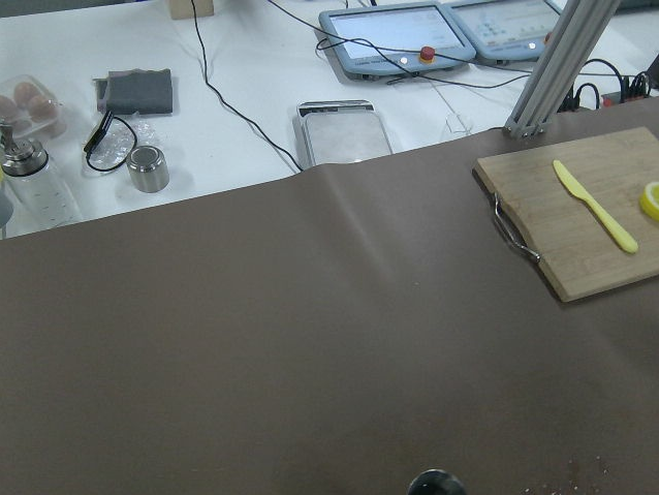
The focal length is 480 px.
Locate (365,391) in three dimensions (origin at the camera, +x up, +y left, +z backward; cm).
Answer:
(-15.3, -3.8, -50.9)

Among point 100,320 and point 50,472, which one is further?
point 100,320

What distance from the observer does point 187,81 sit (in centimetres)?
92.9

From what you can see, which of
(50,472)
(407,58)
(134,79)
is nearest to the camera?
(50,472)

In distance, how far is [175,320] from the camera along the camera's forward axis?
533 millimetres

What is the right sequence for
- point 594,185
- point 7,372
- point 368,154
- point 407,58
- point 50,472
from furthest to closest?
point 407,58 → point 368,154 → point 594,185 → point 7,372 → point 50,472

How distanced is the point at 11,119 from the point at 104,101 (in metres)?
0.147

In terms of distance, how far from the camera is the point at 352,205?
25.75 inches

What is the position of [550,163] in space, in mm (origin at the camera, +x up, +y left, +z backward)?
(125, -329, -718)

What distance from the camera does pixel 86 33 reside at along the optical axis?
984mm

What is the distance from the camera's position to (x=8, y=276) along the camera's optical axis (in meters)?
0.543

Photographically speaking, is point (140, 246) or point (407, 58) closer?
point (140, 246)

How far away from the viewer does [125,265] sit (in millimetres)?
567

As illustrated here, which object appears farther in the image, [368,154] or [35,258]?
[368,154]

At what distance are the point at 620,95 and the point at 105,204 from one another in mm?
1010

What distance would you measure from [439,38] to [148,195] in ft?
2.303

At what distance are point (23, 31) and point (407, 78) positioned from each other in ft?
2.578

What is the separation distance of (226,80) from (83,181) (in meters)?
0.345

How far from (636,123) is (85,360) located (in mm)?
906

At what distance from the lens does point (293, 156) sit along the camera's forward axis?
0.840 meters

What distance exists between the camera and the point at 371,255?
60.9 centimetres

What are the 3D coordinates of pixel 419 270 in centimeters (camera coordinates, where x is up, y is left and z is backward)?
(-2.9, -11.4, -60.4)

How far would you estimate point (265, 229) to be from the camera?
616 mm
